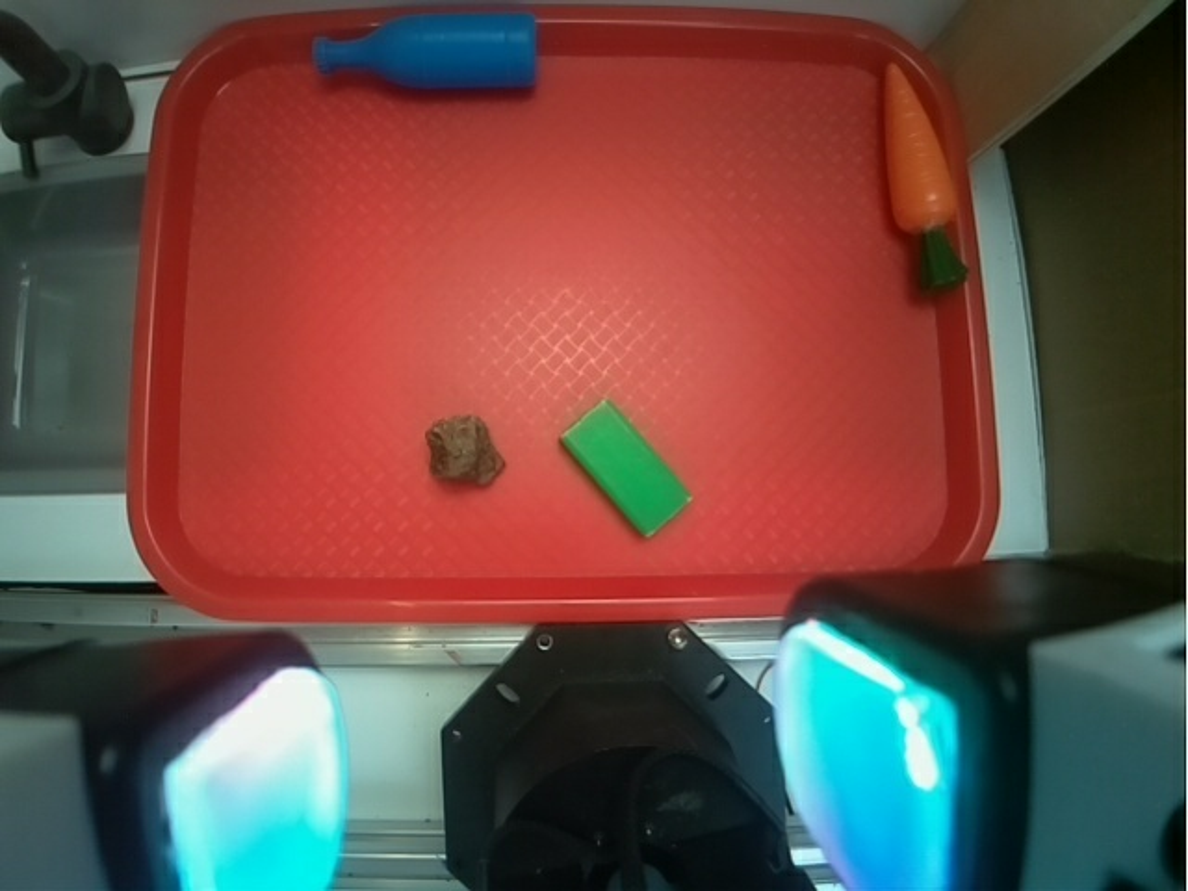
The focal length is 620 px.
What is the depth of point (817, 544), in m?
0.311
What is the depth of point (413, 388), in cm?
31.4
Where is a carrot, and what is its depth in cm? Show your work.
Location: (917, 153)
Opposite edges: (888, 181), (947, 173)
Span in pixels = √((947 − 888)² + (181 − 173)²) = 60 px
True span ≈ 3.0 cm
Depth = focal length × true span / span in pixels = 620 × 3.0 / 60 = 31.0 cm
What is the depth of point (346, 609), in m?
0.289
